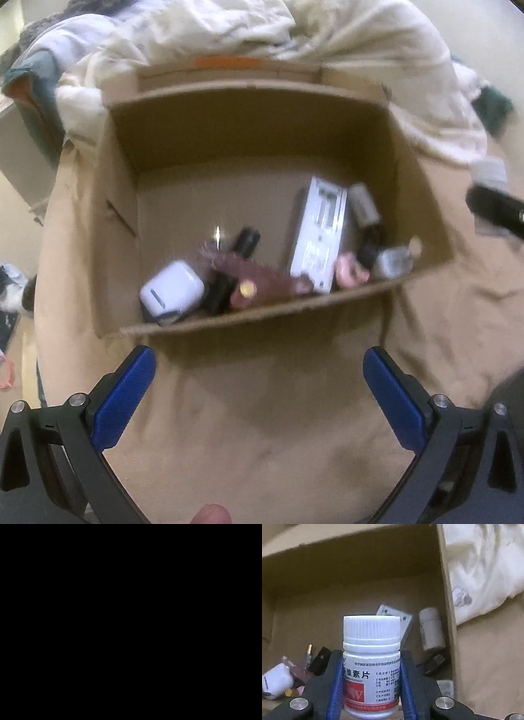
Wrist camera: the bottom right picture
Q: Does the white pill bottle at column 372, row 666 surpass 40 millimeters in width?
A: no
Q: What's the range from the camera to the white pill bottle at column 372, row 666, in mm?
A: Depth: 103 millimeters.
